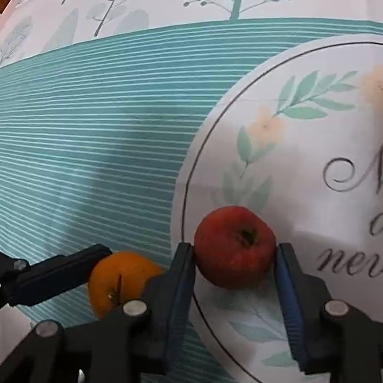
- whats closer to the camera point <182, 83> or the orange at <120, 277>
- The orange at <120, 277>, I think.
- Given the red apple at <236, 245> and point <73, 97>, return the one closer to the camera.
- That's the red apple at <236, 245>.
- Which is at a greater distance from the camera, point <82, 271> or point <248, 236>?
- It would be point <82, 271>.
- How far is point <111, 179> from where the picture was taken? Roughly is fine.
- Somewhere near 0.18 m.
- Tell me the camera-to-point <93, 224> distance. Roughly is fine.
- 0.18 m from the camera.
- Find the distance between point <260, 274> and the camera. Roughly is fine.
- Roughly 0.11 m from the viewpoint.
